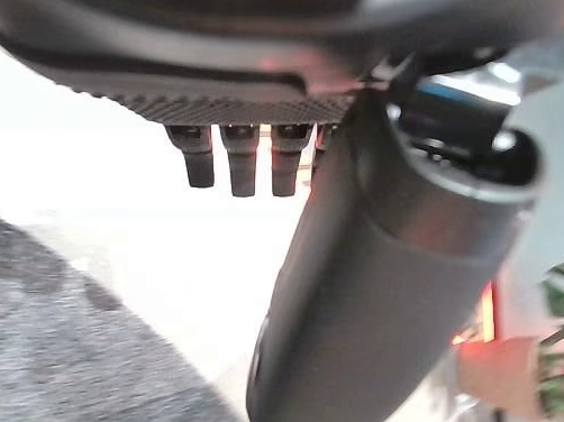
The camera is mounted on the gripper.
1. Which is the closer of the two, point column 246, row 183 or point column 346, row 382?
point column 346, row 382
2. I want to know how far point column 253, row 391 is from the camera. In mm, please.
105 mm
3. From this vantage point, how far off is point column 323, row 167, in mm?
77 mm
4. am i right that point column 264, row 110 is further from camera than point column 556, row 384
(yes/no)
no
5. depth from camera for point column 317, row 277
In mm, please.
72 mm
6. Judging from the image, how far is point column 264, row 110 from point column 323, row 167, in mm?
23 mm
